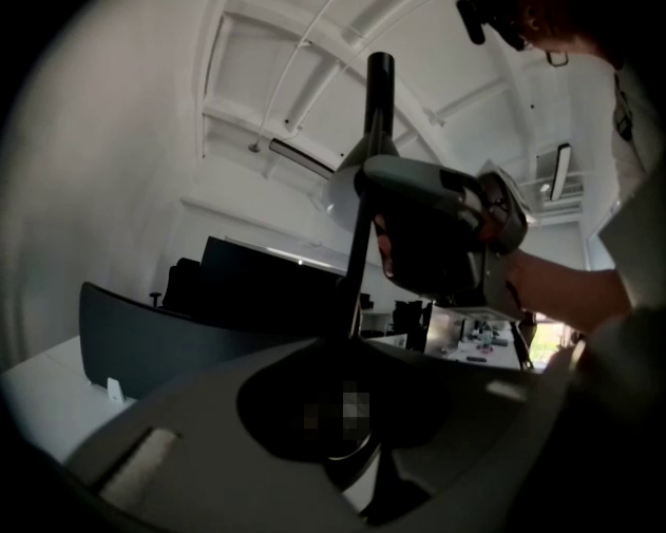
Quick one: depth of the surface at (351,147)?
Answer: 93.2 inches
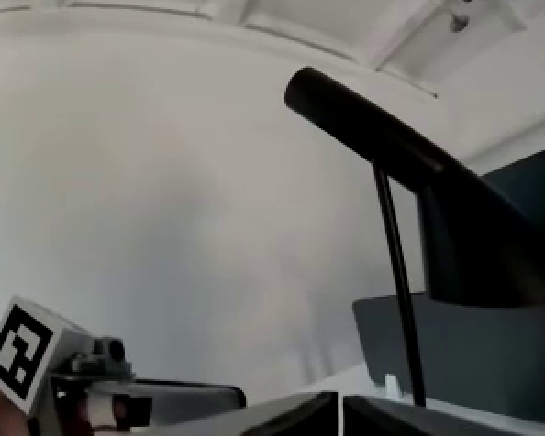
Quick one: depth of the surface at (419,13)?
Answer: 83.0 inches
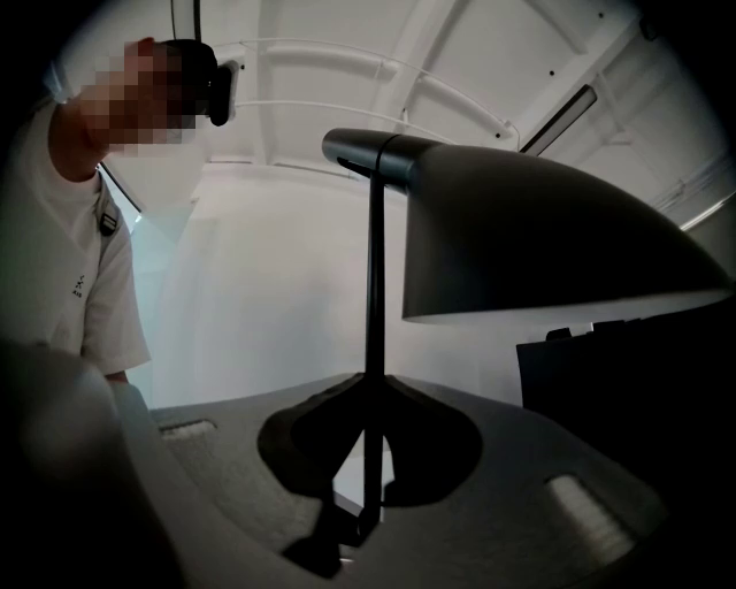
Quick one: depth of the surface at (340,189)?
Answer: 84.2 inches
